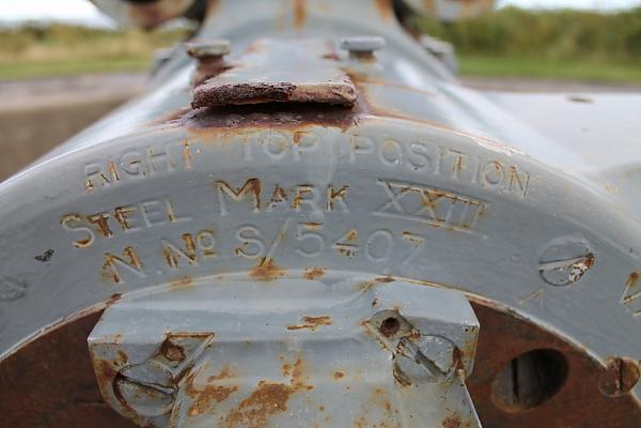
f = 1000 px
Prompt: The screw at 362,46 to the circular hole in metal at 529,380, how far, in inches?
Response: It's about 7.2 in.

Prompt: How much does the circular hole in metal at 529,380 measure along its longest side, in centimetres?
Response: close to 3.9 cm

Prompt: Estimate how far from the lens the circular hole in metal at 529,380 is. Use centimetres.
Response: The depth is 48.0 cm.

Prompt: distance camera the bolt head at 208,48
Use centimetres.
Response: 49.1 cm.

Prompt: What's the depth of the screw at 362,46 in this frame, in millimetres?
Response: It's about 503 mm away.

